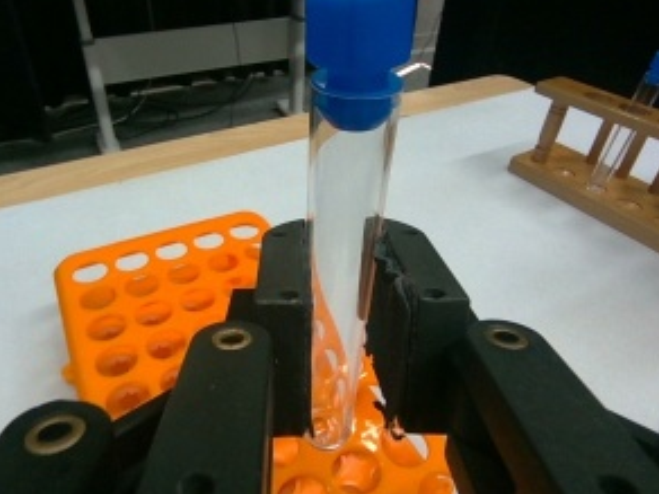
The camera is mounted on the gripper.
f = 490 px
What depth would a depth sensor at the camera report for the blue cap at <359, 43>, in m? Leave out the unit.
0.060
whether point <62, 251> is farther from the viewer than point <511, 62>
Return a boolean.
False
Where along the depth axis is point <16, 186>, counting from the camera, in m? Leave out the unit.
0.432
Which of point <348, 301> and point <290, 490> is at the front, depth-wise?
point <348, 301>
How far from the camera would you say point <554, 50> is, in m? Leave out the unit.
1.297
